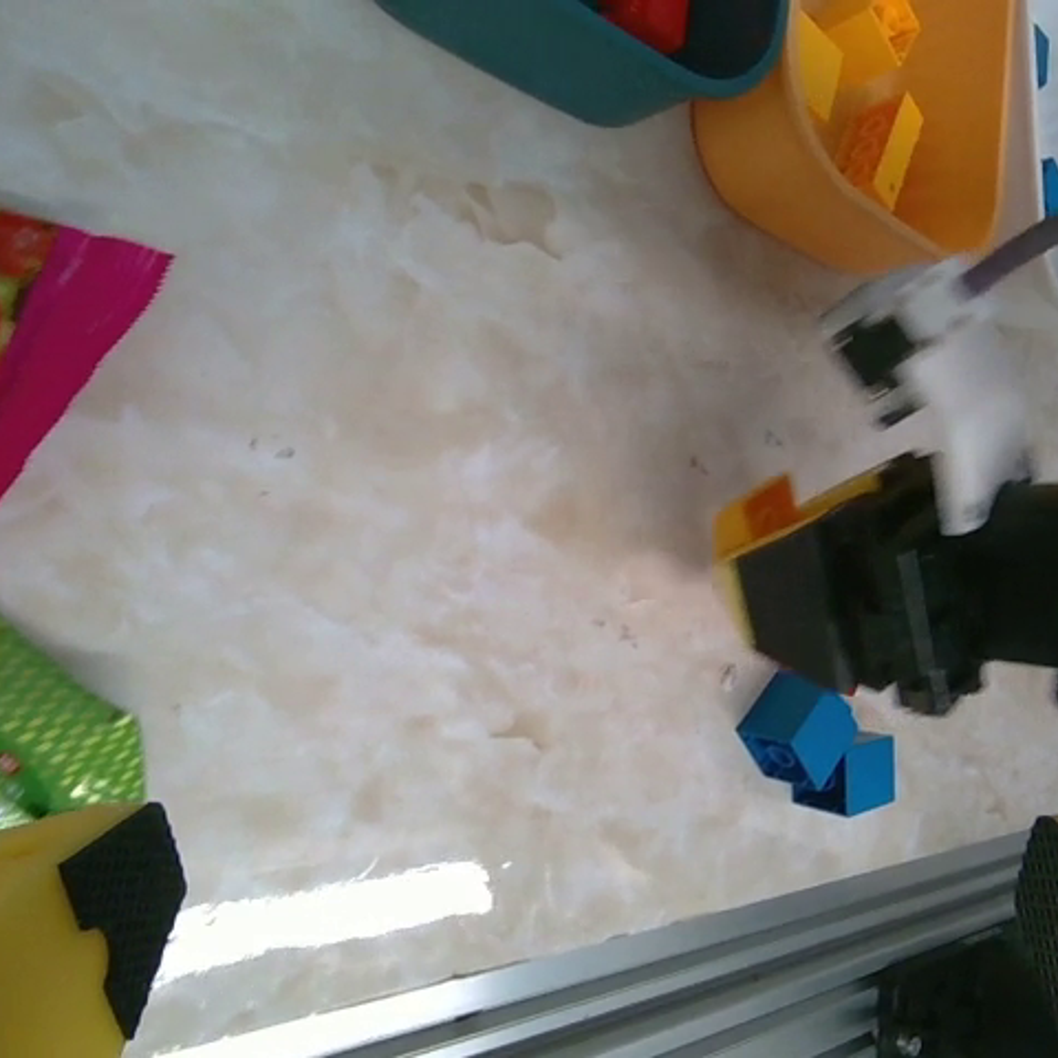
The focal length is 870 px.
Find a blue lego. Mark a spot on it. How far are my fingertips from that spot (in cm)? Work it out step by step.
Where the fingertips would meet: pixel (599, 852), depth ≈ 9.4 cm
Blue lego: pixel (799, 726), depth ≈ 37.2 cm
Forward = object depth - fingertip depth = 37.2 - 9.4 = 27.8 cm
Right of the fingertips ≈ 8.8 cm
Down from the fingertips ≈ 4.7 cm
Straight-line distance = √(forward² + right² + down²) = √(27.8² + 8.8² + 4.7²) = 29.5 cm
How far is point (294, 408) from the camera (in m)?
0.269
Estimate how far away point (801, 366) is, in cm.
42.4
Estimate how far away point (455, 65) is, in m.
0.307
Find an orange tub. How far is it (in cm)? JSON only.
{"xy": [770, 166], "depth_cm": 35.0}
